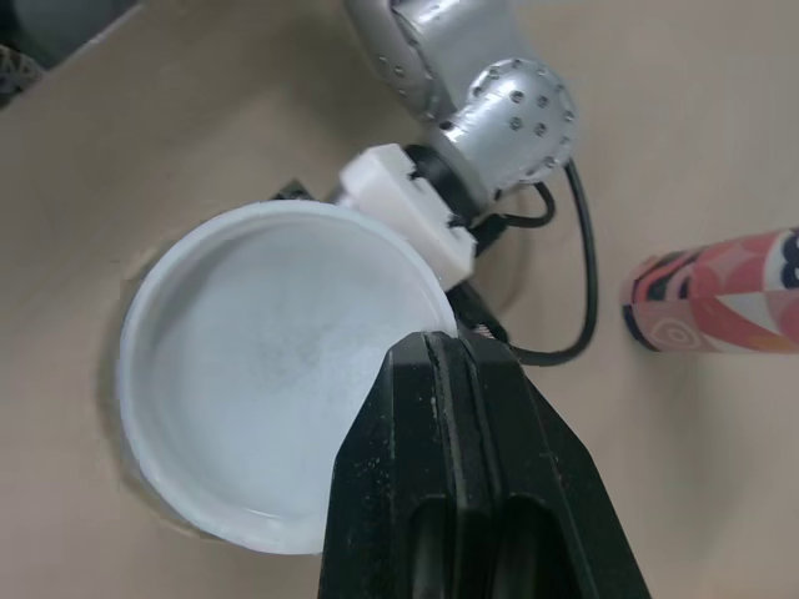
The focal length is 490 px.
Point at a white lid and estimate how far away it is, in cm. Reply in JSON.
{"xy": [262, 327], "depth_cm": 10.0}
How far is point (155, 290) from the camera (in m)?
0.086
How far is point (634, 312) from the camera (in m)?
0.303
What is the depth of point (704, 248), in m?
0.274
